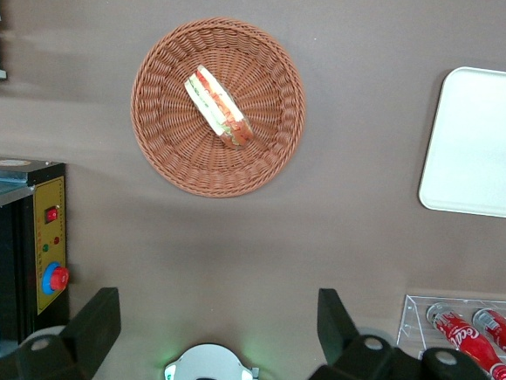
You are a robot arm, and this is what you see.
the basket breadth: 0.29 m
the basket camera distance: 0.61 m
